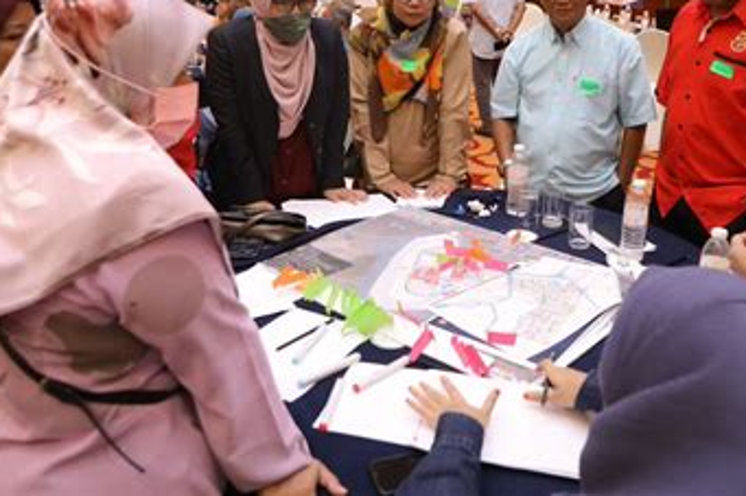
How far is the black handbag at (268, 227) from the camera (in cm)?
177.7
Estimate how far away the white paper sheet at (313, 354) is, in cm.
131.7
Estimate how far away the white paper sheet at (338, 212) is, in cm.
202.3
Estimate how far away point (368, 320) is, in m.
1.382
